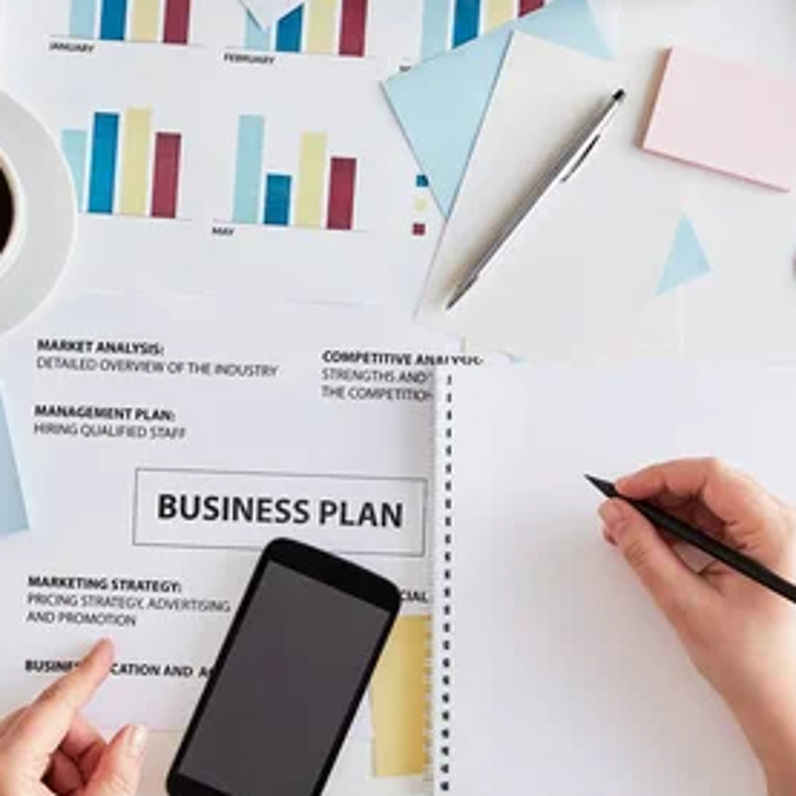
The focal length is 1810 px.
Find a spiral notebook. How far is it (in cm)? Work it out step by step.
Pixel: (573, 593)
Endpoints: (464, 794), (774, 369)
Span in the image = √((774 − 464)² + (794 − 369)²) = 526 px
True span ≈ 24.5 cm
Depth = focal length × true span / span in the image = 1810 × 24.5 / 526 = 84.3 cm
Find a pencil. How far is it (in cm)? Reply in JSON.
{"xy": [768, 579], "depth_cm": 81.6}
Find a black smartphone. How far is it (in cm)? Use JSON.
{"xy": [283, 693], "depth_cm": 83.1}
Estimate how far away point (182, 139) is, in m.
0.84
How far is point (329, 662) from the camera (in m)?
0.83
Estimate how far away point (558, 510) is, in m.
0.84
